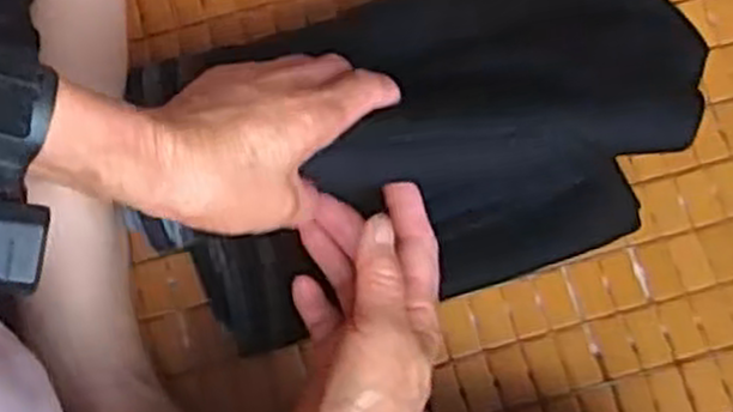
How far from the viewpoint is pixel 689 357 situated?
551mm

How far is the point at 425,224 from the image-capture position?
447 mm

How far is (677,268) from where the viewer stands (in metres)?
0.57

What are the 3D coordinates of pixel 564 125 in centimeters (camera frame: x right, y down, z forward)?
(9.3, -3.8, 44.9)

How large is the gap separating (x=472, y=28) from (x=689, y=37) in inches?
4.47

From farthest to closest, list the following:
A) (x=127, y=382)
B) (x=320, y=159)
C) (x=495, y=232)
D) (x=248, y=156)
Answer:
(x=495, y=232), (x=127, y=382), (x=320, y=159), (x=248, y=156)

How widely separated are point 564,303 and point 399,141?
0.18 metres

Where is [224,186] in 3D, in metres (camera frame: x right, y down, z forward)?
(-0.059, -0.008, 0.387)

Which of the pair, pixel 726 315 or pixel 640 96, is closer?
pixel 640 96

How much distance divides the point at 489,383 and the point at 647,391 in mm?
88

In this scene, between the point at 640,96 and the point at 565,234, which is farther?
the point at 565,234

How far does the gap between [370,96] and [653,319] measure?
0.777 feet

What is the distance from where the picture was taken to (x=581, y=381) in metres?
0.55

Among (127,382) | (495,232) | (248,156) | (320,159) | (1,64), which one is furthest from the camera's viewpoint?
(495,232)

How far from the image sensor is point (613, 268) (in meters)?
0.57

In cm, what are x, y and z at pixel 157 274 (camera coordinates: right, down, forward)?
(-12.4, 4.1, 55.0)

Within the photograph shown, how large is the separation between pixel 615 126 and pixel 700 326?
0.17 meters

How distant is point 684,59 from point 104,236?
320mm

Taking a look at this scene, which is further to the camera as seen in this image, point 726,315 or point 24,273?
point 726,315

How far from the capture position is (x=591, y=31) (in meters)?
0.49

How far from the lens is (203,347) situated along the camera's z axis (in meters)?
0.54

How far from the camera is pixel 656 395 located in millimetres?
543

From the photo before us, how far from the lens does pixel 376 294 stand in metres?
0.41
